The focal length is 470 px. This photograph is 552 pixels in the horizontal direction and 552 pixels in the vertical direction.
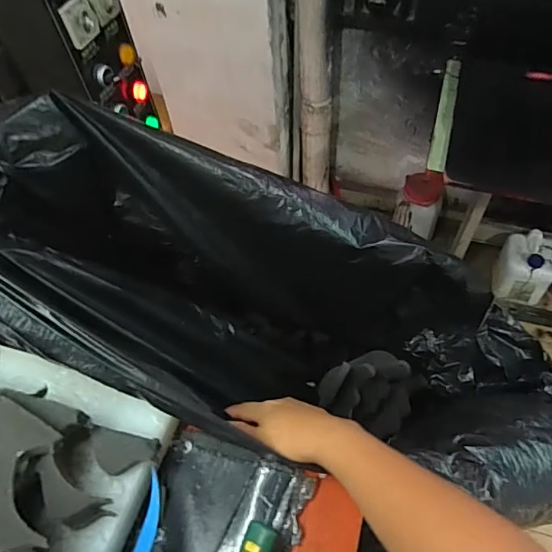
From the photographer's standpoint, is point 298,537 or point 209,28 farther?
point 209,28

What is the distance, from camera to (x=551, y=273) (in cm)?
153.7

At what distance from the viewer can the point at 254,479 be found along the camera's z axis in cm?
47.4

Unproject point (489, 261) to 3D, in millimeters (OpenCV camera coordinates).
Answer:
(833, -57, 1742)

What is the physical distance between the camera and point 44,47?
0.590 m

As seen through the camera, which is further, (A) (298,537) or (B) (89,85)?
(B) (89,85)

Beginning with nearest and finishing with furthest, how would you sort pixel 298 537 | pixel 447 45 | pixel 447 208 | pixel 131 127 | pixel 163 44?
pixel 298 537, pixel 131 127, pixel 447 45, pixel 163 44, pixel 447 208

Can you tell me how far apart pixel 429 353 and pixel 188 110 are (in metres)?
1.223

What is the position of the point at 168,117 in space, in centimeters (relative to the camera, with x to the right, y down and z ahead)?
(-38.5, -57.7, 174.7)

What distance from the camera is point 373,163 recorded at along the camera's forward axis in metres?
1.854

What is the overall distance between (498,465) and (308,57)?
4.242 feet

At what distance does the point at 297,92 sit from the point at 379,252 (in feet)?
3.360

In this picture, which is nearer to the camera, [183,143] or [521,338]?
[183,143]

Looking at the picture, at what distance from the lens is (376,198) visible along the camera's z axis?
6.533 feet

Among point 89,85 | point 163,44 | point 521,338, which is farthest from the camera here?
point 163,44

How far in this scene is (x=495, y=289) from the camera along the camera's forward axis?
67.99 inches

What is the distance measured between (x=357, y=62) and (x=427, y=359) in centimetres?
101.8

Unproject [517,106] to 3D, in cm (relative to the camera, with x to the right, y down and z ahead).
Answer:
(71.5, -50.2, 132.0)

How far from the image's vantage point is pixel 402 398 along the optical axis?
98.6cm

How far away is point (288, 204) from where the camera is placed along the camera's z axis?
0.675m

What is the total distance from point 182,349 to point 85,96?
37.2 cm

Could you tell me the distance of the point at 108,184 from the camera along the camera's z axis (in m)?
0.627

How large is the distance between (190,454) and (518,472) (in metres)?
0.400
